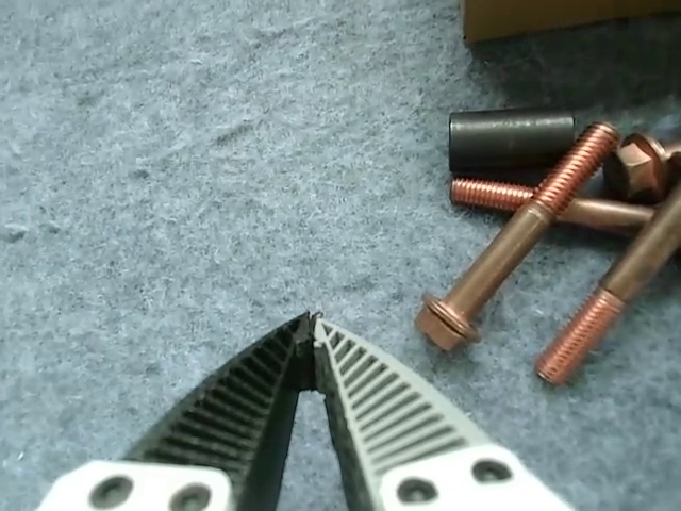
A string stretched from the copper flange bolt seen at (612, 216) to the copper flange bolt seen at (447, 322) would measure 54 millimeters.
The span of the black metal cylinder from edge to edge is 16 millimeters.
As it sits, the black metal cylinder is 16 millimeters tall.
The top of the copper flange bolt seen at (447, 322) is 20 millimeters above the table.
